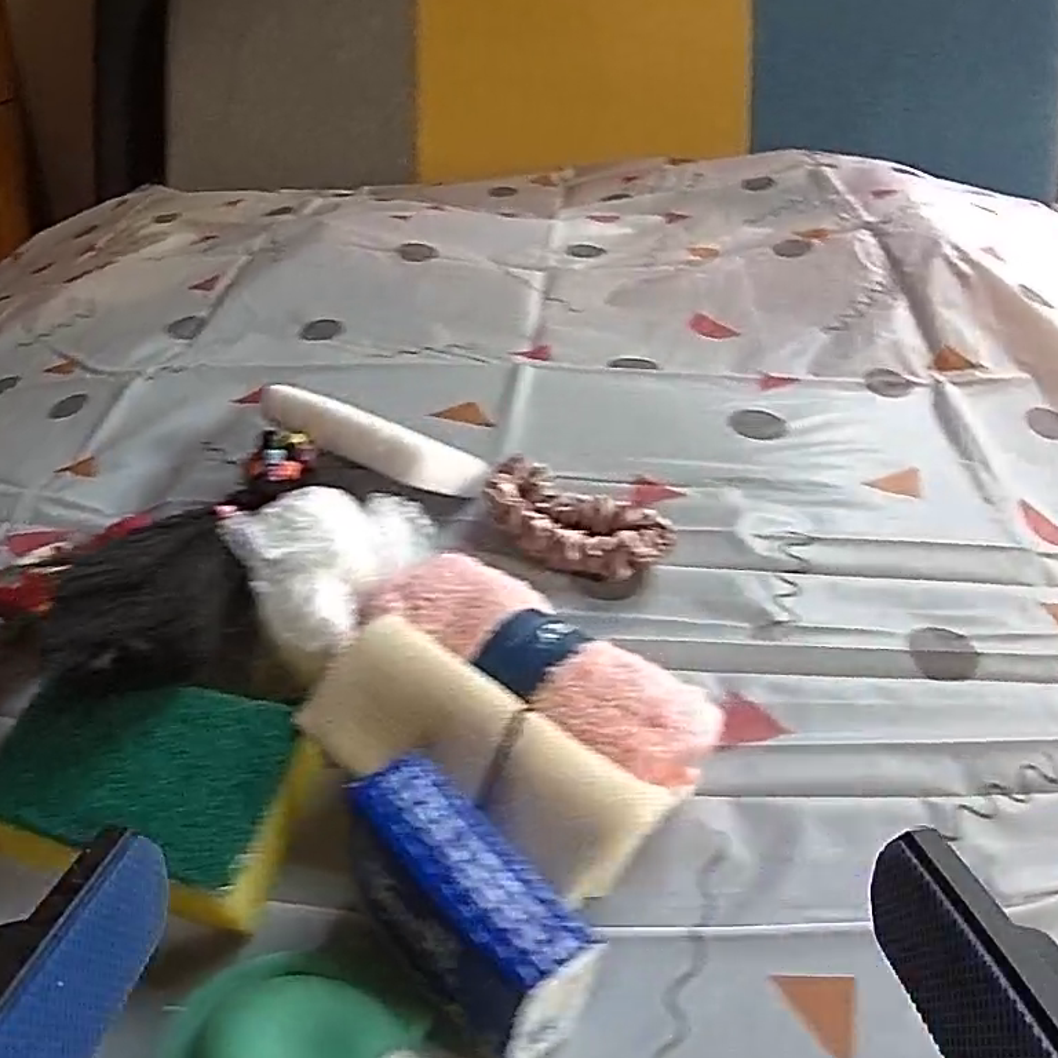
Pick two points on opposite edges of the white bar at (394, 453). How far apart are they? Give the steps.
Real size: about 11.1 cm
Edges: (258, 394), (482, 492)
Apparent size = sqrt((482 - 258)^2 + (492 - 394)^2) = 244 px
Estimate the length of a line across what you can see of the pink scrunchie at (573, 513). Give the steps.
Real size: about 7.9 cm
Edges: (483, 491), (658, 560)
Apparent size = sqrt((658 - 483)^2 + (560 - 491)^2) = 188 px
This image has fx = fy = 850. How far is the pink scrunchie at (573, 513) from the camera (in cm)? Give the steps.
Depth = focal length * real size / apparent size = 850 * 7.9 / 188 = 35.7 cm
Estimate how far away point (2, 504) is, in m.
0.394
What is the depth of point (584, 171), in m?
0.851
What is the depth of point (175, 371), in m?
0.495
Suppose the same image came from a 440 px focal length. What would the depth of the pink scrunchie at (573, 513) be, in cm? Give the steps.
Depth = focal length * real size / apparent size = 440 * 7.9 / 188 = 18.5 cm
